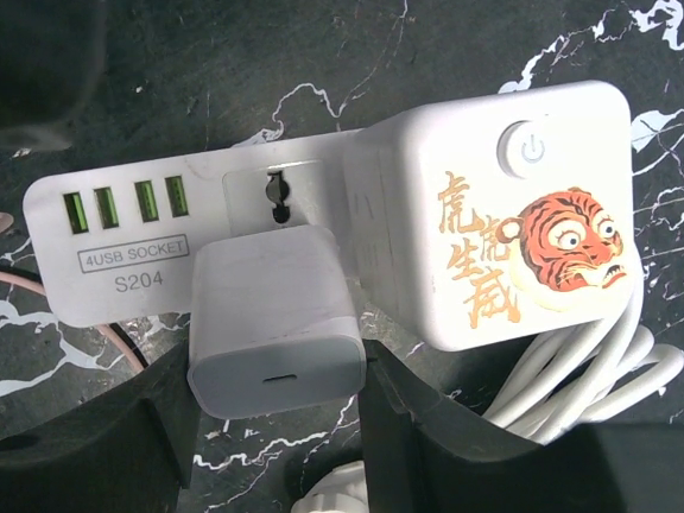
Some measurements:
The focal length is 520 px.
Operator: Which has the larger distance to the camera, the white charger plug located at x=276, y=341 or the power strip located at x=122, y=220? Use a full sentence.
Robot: Between the white charger plug located at x=276, y=341 and the power strip located at x=122, y=220, the greater distance from the camera belongs to the power strip.
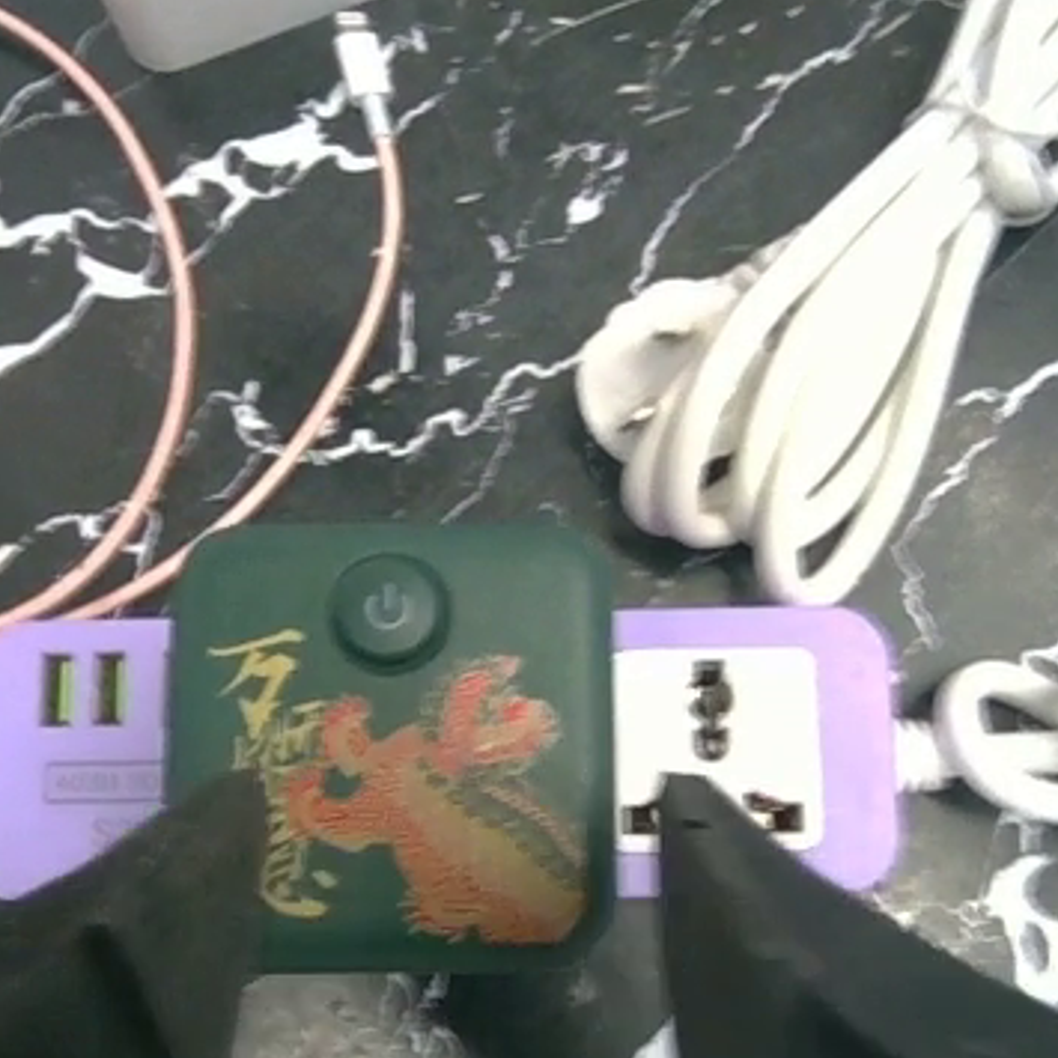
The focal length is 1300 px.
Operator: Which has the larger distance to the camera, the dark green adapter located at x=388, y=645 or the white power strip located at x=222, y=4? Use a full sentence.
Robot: Between the dark green adapter located at x=388, y=645 and the white power strip located at x=222, y=4, the greater distance from the camera belongs to the white power strip.
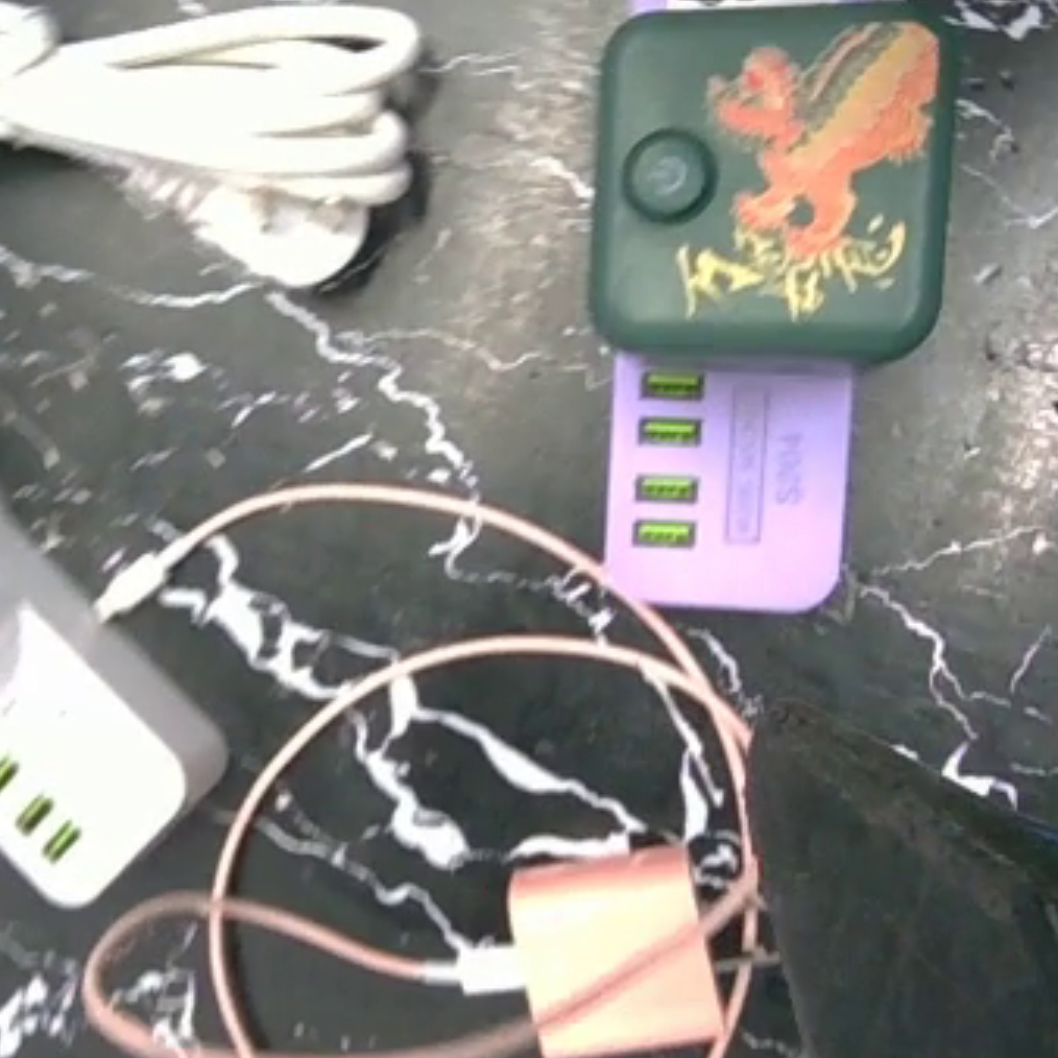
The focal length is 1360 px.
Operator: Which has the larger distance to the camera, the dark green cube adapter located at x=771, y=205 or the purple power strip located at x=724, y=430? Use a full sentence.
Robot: Between the dark green cube adapter located at x=771, y=205 and the purple power strip located at x=724, y=430, the greater distance from the camera belongs to the purple power strip.
